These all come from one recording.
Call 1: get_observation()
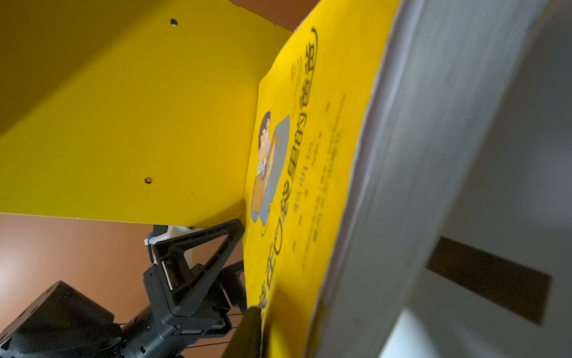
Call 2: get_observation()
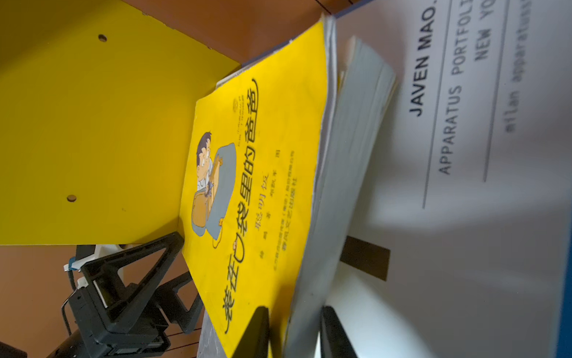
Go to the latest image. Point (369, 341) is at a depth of 10 cm.
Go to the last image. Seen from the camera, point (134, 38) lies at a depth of 23 cm.
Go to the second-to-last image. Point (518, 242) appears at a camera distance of 6 cm.
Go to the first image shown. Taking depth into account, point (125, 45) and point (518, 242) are 26 cm apart.
